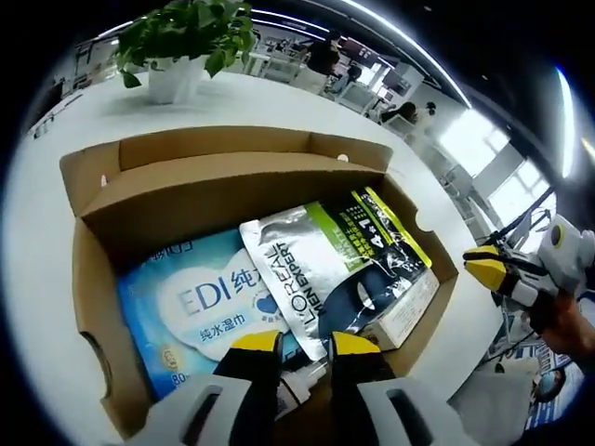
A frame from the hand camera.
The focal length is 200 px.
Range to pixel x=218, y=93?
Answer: 396 millimetres.
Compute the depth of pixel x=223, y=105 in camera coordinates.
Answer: 356 millimetres.
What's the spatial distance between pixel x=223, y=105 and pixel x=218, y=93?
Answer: 116 millimetres.
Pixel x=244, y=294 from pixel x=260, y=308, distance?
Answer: 15 millimetres.
